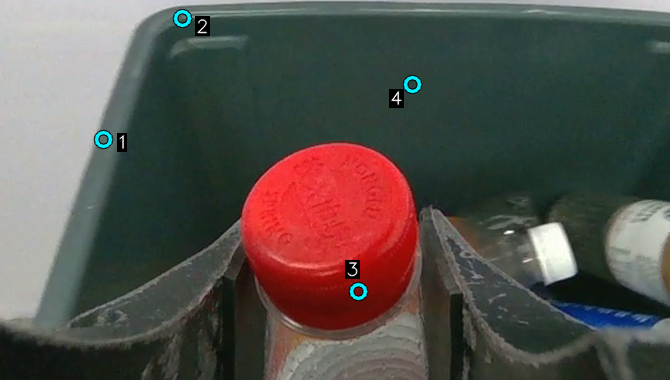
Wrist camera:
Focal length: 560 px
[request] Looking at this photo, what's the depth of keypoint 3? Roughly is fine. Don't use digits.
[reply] Ninety-nine millimetres
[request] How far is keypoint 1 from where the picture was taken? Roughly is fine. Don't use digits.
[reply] Two hundred twenty-one millimetres
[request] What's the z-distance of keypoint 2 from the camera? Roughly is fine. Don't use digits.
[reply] Two hundred sixty-seven millimetres
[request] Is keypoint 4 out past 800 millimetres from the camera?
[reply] No
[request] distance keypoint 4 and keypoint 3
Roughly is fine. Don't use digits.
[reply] Two hundred twenty-three millimetres
